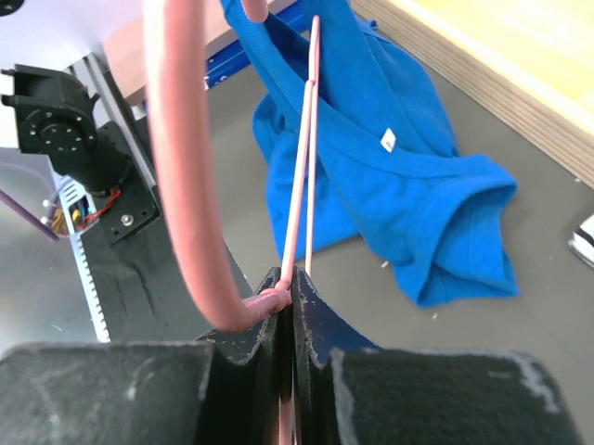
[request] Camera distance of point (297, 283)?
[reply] The camera is 12.2 cm from point (297, 283).
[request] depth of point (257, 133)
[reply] The depth is 39.9 cm.
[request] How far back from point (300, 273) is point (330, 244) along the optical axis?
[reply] Just about 21.9 cm.
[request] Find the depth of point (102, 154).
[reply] It's roughly 42.3 cm from the lens.
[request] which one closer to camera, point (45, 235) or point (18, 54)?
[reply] That would be point (45, 235).
